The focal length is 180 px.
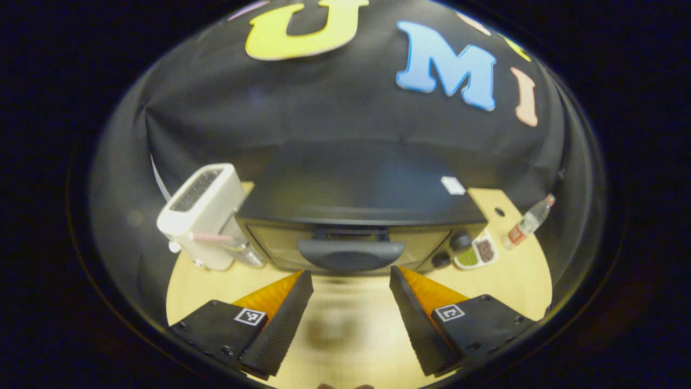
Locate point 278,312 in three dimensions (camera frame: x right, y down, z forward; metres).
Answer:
(-0.040, 0.076, 0.075)

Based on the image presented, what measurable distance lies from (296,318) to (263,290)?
33 mm

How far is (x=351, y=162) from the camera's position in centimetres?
21.0

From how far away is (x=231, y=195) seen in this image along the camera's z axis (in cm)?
22.6

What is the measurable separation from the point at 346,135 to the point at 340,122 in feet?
0.100

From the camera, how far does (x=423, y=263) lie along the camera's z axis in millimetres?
183

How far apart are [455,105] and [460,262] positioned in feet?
1.075

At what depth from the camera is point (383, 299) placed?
0.616ft

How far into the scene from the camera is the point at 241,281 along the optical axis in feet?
0.656

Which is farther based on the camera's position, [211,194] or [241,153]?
[241,153]

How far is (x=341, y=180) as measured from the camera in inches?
6.86

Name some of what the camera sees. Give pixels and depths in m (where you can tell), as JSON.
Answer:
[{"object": "clear bottle", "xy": [246, 251]}, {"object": "electric oven", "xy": [361, 216], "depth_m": 0.131}, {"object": "door handle", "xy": [351, 254]}]

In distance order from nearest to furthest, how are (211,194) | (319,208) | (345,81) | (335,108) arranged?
(319,208)
(211,194)
(345,81)
(335,108)

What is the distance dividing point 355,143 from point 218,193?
0.762ft

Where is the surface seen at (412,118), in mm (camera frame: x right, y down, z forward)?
(128, -172, 279)

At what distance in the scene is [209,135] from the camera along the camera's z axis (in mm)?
299

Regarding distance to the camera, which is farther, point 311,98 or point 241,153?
point 241,153

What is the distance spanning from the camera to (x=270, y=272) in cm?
22.0
